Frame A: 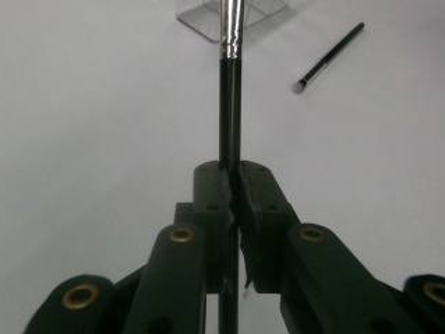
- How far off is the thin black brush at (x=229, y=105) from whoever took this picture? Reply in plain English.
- The depth of the thin black brush at (x=229, y=105) is 3.8 in.
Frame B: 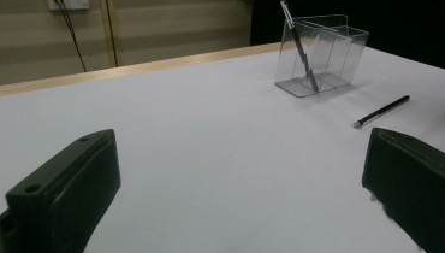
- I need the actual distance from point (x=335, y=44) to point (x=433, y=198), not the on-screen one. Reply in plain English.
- The 3D distance between point (x=335, y=44) and point (x=433, y=198) comes to 13.4 in.
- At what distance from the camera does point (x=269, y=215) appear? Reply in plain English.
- In camera coordinates, point (x=269, y=215) has a depth of 8.3 in.
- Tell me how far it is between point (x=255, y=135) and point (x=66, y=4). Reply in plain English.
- The actual distance between point (x=255, y=135) and point (x=66, y=4) is close to 51.5 in.
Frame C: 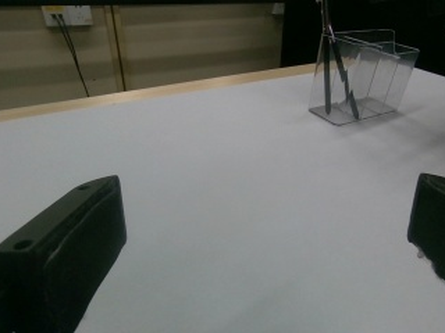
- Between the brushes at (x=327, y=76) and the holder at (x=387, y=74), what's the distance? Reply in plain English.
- From the brushes at (x=327, y=76) to the holder at (x=387, y=74) it is 3.0 in.
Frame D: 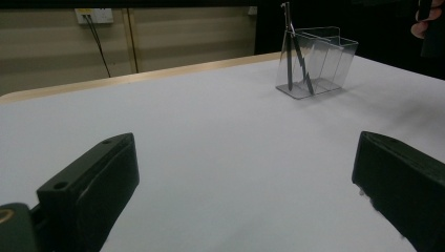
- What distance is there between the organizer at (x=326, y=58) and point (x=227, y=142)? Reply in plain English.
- The estimated distance from point (x=227, y=142) to the organizer at (x=326, y=58) is 8.8 in.
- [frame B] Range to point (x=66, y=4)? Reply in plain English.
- The range from the camera to point (x=66, y=4) is 46.6 in.
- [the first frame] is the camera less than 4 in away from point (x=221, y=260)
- yes
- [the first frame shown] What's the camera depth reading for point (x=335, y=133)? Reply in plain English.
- Along the camera's viewing axis, point (x=335, y=133) is 9.6 in out.
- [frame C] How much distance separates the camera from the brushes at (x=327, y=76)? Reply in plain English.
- The brushes at (x=327, y=76) are at a depth of 14.4 in.
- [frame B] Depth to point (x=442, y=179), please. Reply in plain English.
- In camera coordinates, point (x=442, y=179) has a depth of 2.6 in.
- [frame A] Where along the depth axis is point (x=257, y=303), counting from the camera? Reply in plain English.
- Point (x=257, y=303) appears at a camera distance of 6.4 in.
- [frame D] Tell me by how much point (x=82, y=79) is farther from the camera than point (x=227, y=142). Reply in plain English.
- Point (x=82, y=79) is more remote from the camera than point (x=227, y=142) by 41.1 in.
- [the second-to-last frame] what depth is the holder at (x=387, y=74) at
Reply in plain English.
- From the look of it, the holder at (x=387, y=74) is 14.4 in from the camera.
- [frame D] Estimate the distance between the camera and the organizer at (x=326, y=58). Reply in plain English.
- Along the camera's viewing axis, the organizer at (x=326, y=58) is 14.3 in out.
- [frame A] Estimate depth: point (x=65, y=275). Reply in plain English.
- The picture puts point (x=65, y=275) at a depth of 6.0 in.
